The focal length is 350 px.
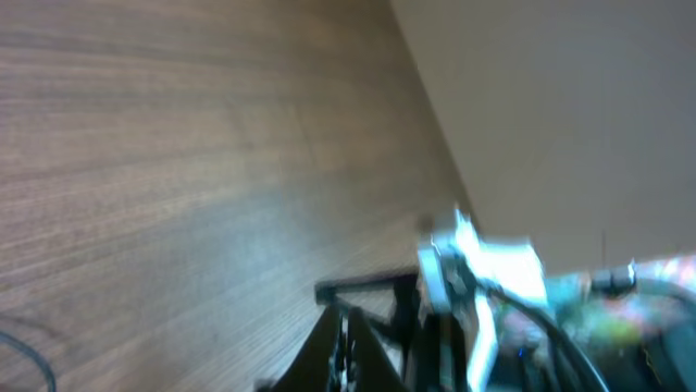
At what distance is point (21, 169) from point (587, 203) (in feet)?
2.789

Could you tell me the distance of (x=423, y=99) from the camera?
807mm

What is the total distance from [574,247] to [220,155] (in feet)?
2.414

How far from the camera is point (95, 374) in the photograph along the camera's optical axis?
238 millimetres

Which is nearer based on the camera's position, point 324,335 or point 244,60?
point 324,335

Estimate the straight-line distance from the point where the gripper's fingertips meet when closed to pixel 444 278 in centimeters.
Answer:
8.9

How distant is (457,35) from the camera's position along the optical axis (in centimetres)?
77.5

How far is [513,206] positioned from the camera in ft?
2.599

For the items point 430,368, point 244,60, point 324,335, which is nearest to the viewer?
point 324,335

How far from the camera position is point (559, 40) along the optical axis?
26.41 inches

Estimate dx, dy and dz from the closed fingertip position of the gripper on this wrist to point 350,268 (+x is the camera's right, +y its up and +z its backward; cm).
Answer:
(0.4, -5.9, -36.5)

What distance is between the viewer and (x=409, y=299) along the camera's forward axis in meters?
0.252

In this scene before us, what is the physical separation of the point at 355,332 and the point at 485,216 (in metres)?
0.819

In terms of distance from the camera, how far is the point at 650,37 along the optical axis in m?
0.597

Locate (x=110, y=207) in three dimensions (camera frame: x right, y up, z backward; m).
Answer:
(-0.186, -0.008, -0.273)

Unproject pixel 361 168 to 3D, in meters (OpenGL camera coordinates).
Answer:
(0.020, 0.044, -0.544)

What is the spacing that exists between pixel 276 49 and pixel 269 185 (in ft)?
0.658

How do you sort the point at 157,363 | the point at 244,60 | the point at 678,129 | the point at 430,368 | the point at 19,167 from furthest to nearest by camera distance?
1. the point at 678,129
2. the point at 244,60
3. the point at 157,363
4. the point at 19,167
5. the point at 430,368

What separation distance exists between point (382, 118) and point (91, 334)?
1.701 feet

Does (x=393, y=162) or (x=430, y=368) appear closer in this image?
(x=430, y=368)

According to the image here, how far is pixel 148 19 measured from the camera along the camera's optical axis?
0.344 metres

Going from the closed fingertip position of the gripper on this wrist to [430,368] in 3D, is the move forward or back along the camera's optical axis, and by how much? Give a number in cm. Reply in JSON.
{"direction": "forward", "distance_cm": 7.8}

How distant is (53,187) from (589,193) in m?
0.828

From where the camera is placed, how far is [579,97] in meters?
0.674

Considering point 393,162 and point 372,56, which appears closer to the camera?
point 393,162

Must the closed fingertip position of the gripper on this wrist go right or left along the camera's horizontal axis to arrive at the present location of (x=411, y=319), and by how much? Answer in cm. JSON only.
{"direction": "right", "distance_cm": 4.6}

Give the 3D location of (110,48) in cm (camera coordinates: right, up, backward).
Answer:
(-21.0, 13.1, -30.8)
